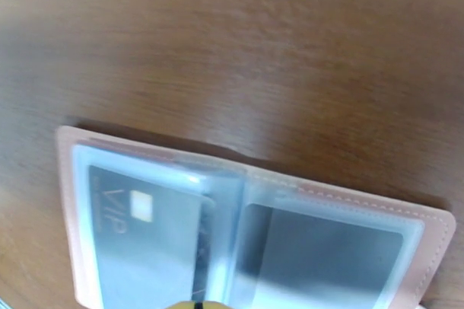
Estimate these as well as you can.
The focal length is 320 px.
Q: Estimate how much forward motion is left before the fingertips draw level with the dark grey credit card. (Unit: centimetres) Return JSON.
A: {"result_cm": 3.0}
Q: Find the depth of the card holder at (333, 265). (Unit: centimetres) Return JSON.
A: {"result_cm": 9.6}
Q: is the card holder left of the jaws
Return JSON.
A: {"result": false}
